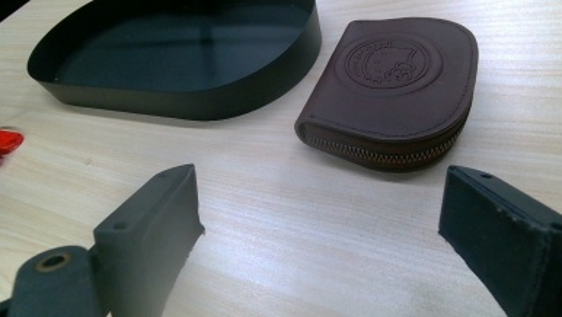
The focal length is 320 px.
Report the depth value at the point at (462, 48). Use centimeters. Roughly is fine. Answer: 17 cm
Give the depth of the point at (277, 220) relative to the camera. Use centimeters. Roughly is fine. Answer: 17 cm
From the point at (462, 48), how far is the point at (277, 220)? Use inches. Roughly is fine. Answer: 6 in
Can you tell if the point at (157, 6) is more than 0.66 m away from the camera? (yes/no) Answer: no
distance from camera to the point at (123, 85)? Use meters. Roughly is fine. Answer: 0.30 m
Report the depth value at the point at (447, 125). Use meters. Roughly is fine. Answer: 0.15 m
